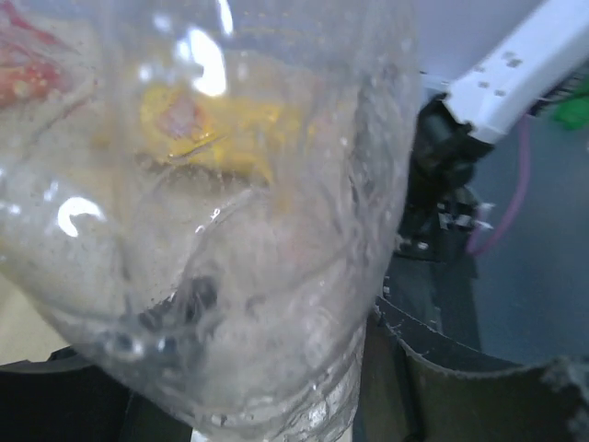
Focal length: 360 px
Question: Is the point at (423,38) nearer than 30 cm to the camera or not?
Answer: Nope.

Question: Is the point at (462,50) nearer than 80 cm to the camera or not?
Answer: Yep.

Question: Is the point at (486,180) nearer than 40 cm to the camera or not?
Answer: Nope.

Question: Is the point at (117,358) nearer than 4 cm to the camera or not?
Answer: Nope.

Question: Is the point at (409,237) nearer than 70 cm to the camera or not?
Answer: Yep.

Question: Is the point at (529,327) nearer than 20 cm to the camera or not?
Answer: Nope.

